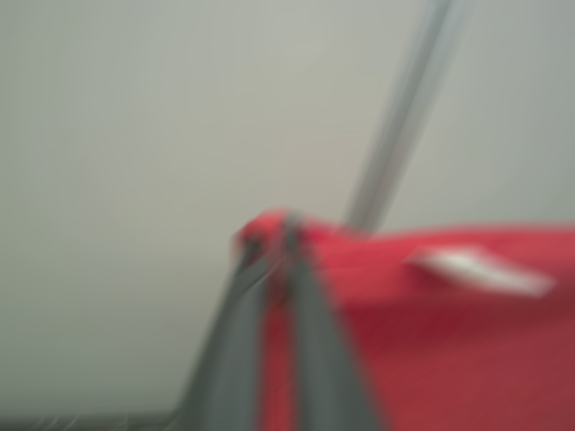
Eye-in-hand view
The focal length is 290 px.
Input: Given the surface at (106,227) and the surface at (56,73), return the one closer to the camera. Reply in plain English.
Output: The surface at (56,73).
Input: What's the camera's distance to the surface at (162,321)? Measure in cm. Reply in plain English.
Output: Around 49.6 centimetres.
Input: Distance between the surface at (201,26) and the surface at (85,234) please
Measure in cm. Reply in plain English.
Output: roughly 32.5 centimetres
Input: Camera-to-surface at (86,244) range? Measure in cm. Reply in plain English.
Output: Approximately 41.6 centimetres.
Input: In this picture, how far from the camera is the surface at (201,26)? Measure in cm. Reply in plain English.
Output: I'd estimate 34.5 centimetres.
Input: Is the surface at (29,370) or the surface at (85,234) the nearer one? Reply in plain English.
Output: The surface at (85,234).
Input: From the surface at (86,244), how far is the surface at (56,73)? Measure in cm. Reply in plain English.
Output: I get 22.9 centimetres.
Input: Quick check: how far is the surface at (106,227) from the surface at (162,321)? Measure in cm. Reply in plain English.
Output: That's roughly 18.9 centimetres.
